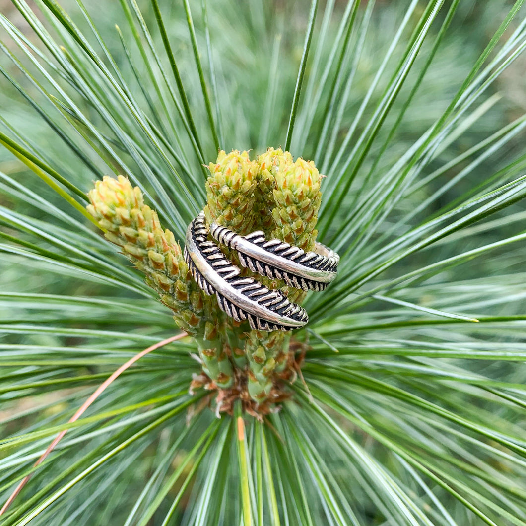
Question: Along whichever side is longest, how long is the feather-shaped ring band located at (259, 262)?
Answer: 0.021 m

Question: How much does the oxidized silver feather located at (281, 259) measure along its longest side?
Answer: 0.020 m

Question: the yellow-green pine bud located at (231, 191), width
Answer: 0.007 m

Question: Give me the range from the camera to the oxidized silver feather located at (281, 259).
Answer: 0.091 m

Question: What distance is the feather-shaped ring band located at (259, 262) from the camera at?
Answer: 0.092 m

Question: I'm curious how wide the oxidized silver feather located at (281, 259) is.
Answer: 0.006 m

